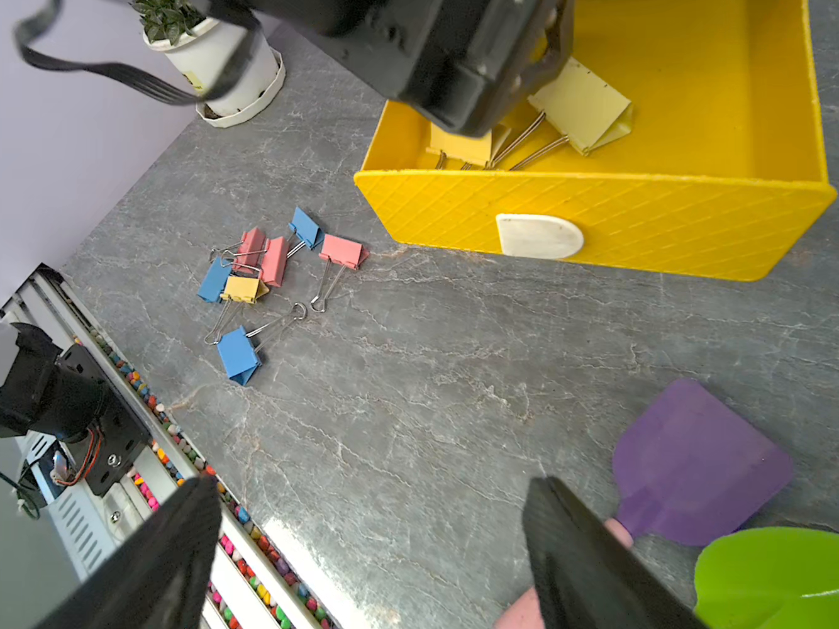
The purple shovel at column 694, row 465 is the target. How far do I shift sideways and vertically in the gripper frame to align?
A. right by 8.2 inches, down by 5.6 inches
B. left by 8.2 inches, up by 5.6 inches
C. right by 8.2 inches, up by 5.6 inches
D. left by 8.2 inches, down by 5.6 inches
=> A
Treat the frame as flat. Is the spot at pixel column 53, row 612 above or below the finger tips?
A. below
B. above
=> A
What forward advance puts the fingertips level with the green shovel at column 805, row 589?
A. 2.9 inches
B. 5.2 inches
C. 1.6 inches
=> A
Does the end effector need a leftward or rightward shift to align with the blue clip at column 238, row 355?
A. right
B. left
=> B
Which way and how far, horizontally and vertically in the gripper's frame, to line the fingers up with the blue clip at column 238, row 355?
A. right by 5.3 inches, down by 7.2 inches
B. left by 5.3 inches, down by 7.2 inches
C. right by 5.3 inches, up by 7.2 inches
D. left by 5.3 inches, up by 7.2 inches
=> B
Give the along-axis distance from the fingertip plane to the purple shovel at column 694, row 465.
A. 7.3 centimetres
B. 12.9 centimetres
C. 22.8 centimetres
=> B
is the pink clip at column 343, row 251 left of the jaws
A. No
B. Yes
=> B
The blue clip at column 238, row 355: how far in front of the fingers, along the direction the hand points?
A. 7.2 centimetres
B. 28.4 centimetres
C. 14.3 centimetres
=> B
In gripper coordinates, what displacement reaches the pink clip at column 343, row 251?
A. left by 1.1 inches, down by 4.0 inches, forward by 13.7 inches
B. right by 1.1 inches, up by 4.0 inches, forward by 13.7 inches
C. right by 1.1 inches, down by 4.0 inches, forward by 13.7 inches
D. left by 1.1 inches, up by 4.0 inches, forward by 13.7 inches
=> A
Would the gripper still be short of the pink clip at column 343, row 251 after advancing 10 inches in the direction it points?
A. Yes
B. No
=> A
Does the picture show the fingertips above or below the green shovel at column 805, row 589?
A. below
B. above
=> B
